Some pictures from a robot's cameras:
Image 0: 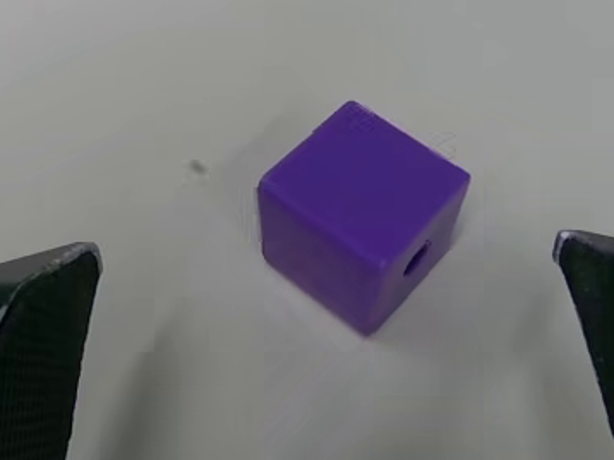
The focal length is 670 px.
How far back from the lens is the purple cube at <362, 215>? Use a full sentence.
As far as I can tell, the purple cube at <362, 215> is 0.119 meters from the camera.
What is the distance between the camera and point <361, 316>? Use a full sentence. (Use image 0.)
The distance between the camera and point <361, 316> comes out to 0.129 meters.
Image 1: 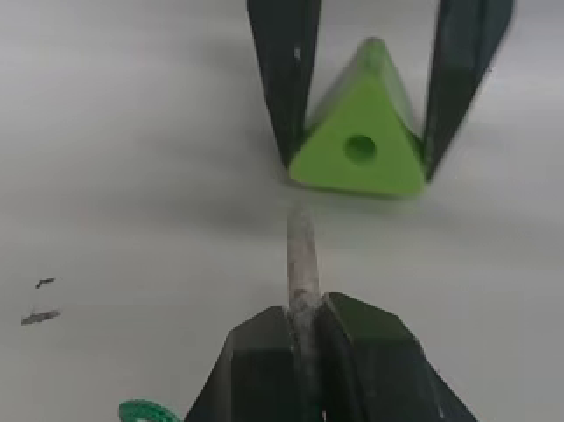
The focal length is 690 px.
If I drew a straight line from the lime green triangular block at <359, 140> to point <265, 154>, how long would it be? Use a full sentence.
The distance of the lime green triangular block at <359, 140> from point <265, 154> is about 0.028 meters.
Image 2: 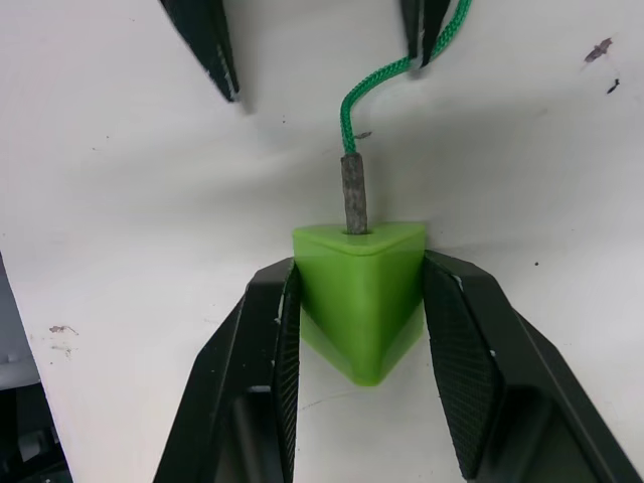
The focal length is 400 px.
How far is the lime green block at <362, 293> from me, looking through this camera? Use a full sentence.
The depth at the lime green block at <362, 293> is 0.077 meters.
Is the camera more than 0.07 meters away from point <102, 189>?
yes
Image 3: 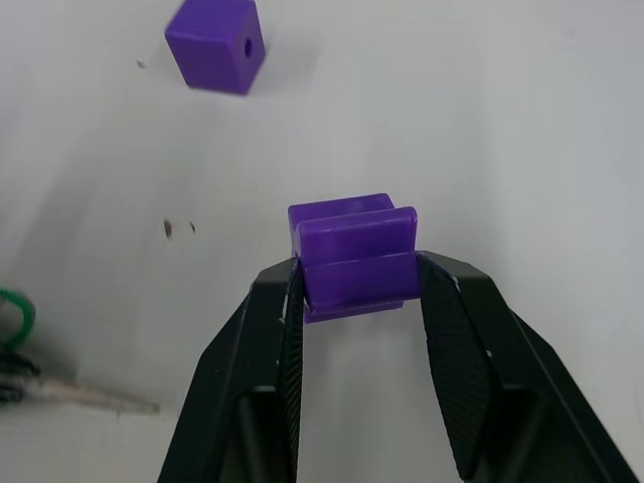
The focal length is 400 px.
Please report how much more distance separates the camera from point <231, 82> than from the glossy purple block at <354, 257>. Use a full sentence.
The front-to-back separation from the glossy purple block at <354, 257> back to point <231, 82> is 0.076 meters.
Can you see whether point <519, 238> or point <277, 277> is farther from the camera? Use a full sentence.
Checking point <519, 238> against point <277, 277>, the farther from the camera turns out to be point <519, 238>.
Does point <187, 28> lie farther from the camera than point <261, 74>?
no
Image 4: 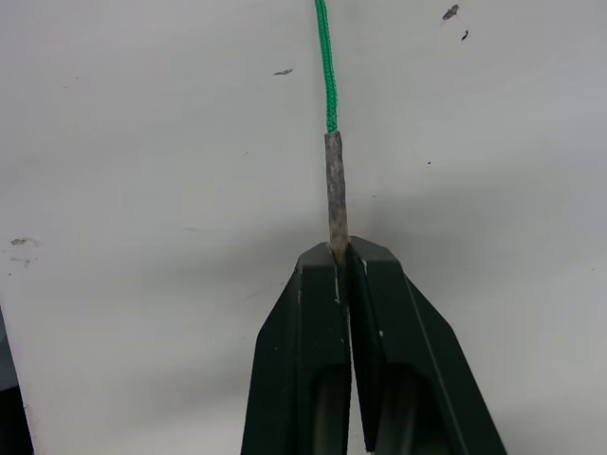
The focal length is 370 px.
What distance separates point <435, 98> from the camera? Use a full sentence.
Point <435, 98> has a depth from the camera of 0.121 meters.
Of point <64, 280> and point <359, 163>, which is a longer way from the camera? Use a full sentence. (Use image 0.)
Out of point <64, 280> and point <359, 163>, the one further from the camera is point <359, 163>.
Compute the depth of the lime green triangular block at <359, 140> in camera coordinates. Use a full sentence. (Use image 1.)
The distance between the lens and the lime green triangular block at <359, 140> is 0.170 meters.
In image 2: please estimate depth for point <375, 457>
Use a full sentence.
From the lens, point <375, 457> is about 0.096 meters away.
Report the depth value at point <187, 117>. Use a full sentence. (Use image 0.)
The depth at point <187, 117> is 0.168 meters.
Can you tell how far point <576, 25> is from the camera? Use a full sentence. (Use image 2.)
The camera sees point <576, 25> at a depth of 0.093 meters.
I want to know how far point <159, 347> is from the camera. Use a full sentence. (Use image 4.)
The range from the camera to point <159, 347> is 0.111 meters.
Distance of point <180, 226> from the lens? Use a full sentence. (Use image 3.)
Looking through the camera, point <180, 226> is about 0.151 meters away.
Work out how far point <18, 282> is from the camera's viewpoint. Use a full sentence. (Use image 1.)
The range from the camera to point <18, 282> is 0.143 meters.
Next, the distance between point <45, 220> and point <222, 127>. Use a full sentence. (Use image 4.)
The estimated distance from point <222, 127> to point <45, 220> is 0.063 meters.
